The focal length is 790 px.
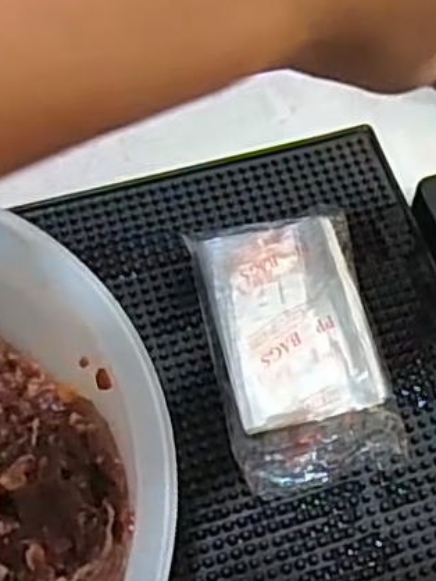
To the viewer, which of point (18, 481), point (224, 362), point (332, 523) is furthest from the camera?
point (224, 362)

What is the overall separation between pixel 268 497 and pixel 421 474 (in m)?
0.070

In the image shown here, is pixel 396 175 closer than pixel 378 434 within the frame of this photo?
No

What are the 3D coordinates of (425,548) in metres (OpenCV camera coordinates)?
(0.090, 0.112, 0.329)

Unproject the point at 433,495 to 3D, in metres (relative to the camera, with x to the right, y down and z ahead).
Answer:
(0.097, 0.092, 0.341)

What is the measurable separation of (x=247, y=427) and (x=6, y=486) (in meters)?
0.107

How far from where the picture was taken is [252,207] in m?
0.430

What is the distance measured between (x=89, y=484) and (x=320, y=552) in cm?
10.7

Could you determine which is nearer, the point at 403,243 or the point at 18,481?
the point at 18,481

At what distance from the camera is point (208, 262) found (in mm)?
395

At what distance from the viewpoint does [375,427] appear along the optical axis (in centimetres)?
35.0

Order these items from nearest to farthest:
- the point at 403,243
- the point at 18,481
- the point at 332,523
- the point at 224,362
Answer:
the point at 18,481 → the point at 332,523 → the point at 224,362 → the point at 403,243

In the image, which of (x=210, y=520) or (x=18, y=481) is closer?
(x=18, y=481)

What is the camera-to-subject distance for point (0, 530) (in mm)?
298

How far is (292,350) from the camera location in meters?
0.357

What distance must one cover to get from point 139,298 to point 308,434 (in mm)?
110

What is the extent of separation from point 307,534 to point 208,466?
53 mm

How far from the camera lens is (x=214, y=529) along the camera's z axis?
1.105 ft

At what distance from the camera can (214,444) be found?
0.358m

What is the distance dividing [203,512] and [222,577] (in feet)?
0.098

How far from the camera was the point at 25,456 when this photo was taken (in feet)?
1.023

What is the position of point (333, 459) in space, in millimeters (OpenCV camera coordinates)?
(52, 76, 348)

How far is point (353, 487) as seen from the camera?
0.343 meters
